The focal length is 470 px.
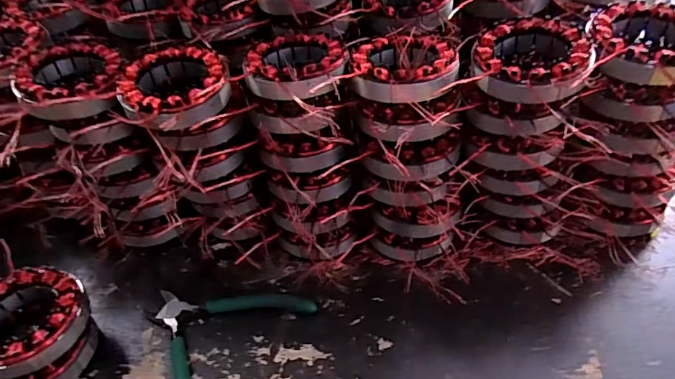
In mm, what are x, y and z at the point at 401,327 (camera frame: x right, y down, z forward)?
(55, 118, 401)

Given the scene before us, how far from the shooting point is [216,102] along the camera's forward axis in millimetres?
375

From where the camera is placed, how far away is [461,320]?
401 millimetres

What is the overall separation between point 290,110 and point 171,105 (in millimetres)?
91

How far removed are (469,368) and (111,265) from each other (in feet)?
1.14

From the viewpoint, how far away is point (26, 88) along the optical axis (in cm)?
36.4

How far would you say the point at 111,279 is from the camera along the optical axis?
0.46 m

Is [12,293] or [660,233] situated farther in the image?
[660,233]

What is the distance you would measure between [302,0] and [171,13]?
0.15m

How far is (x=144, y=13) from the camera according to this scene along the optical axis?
474mm

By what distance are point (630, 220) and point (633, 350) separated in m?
0.12

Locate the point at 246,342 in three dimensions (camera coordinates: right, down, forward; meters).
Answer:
(-0.079, 0.132, 0.404)

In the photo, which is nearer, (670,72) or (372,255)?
(670,72)

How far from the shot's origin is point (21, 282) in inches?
15.15

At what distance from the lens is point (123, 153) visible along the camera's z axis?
1.390 ft

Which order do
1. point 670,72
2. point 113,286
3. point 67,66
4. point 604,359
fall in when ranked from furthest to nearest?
point 113,286
point 67,66
point 604,359
point 670,72

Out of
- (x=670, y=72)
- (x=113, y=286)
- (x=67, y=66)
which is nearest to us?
(x=670, y=72)

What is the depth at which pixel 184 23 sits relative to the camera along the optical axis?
467 mm

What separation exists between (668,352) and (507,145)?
0.21 m

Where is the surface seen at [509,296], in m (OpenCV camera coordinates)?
(0.153, 0.096, 0.417)

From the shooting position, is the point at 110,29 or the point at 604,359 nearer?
the point at 604,359

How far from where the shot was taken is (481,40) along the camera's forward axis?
1.253ft

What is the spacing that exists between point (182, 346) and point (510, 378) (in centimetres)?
27.0
